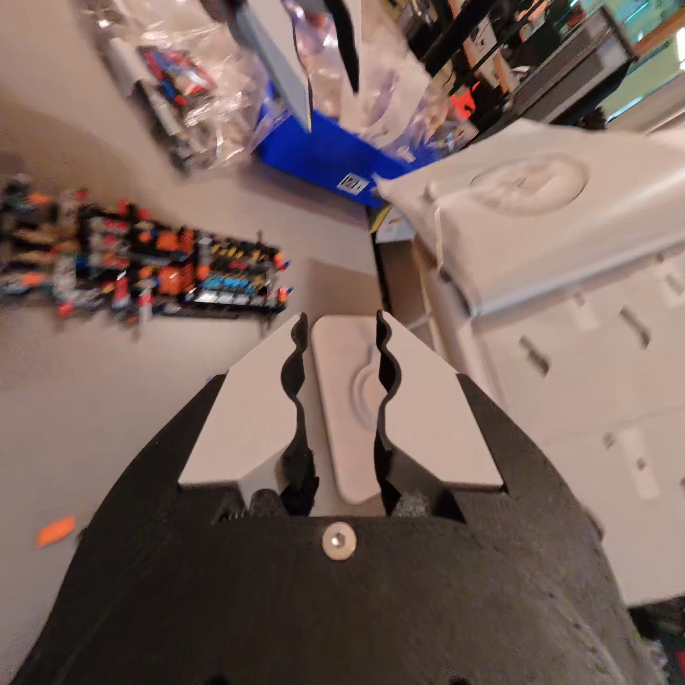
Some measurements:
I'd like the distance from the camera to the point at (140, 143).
Looks like 29.4 centimetres.
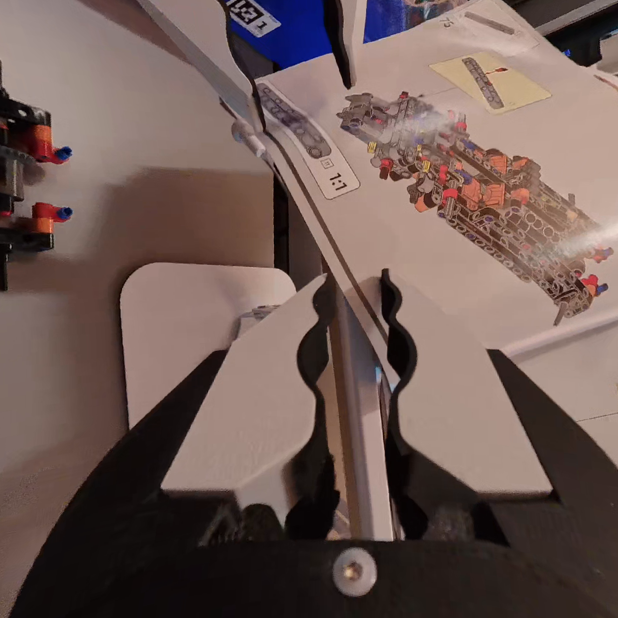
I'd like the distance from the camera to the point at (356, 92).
Looks like 19.0 centimetres.
